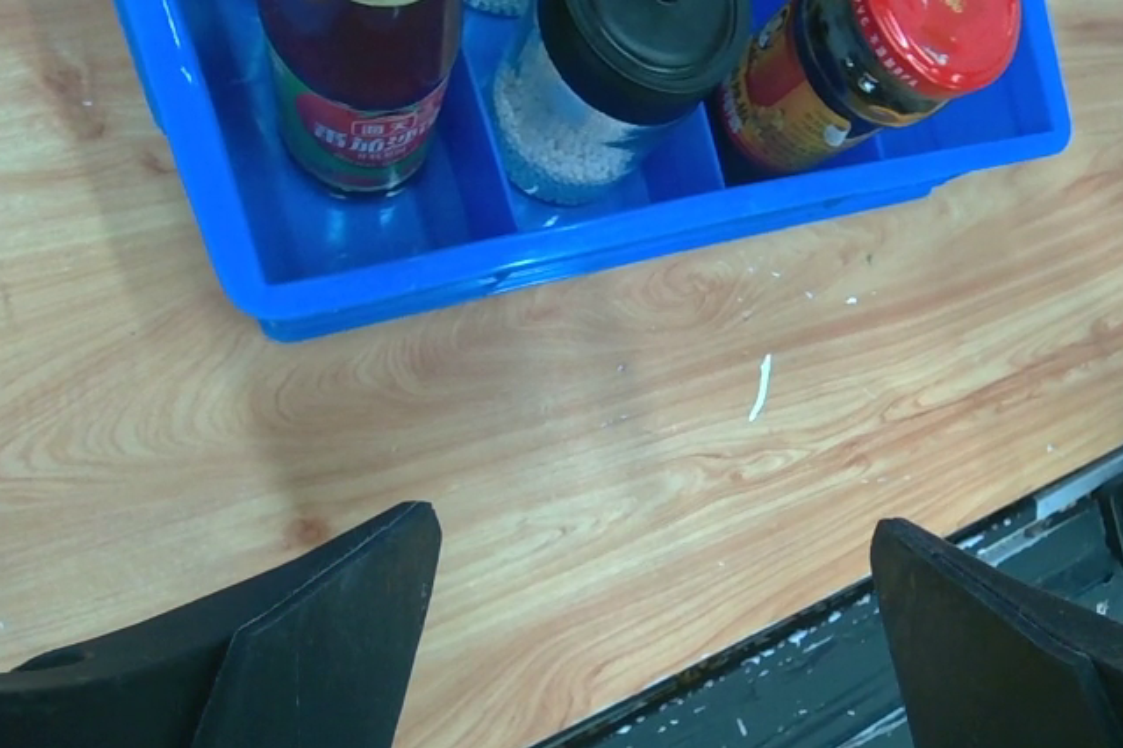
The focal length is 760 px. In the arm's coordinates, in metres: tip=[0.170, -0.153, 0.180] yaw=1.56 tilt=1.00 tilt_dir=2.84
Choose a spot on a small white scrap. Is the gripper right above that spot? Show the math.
Small white scrap: pixel (762, 387)
Spot straight below the gripper: (479, 498)
Gap right in the picture: about 0.133 m
Gap up in the picture: about 0.053 m
Picture right, in the arm's axes = (cos(yaw), sin(yaw)) = (cos(1.56), sin(1.56)) = (0.011, 1.000)
Picture up, in the arm's axes = (-sin(yaw), cos(yaw)) = (-1.000, 0.011)
Move = gap right * picture right + gap up * picture up = 0.133 * (0.011, 1.000) + 0.053 * (-1.000, 0.011) = (-0.052, 0.134) m
New position = tip + move = (0.170, -0.153) + (-0.052, 0.134) = (0.118, -0.019) m
Distance to move = sqrt((-0.052)^2 + 0.134^2) = 0.144 m
Lined up (within 0.02 m)? 0.144 >= 0.02, so no
